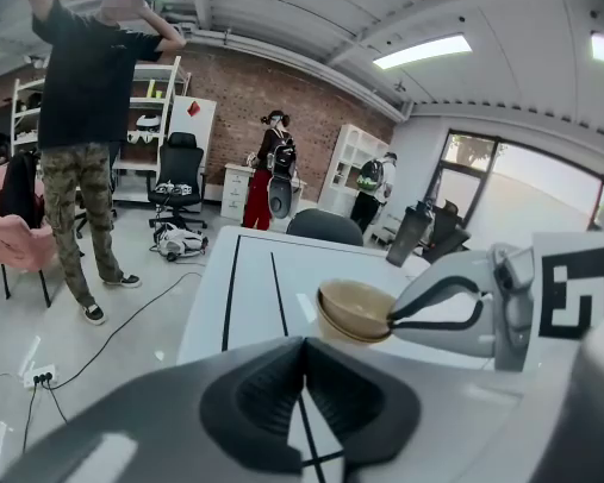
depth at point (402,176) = 10.6 feet
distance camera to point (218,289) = 0.8 feet
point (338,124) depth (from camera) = 9.7 feet
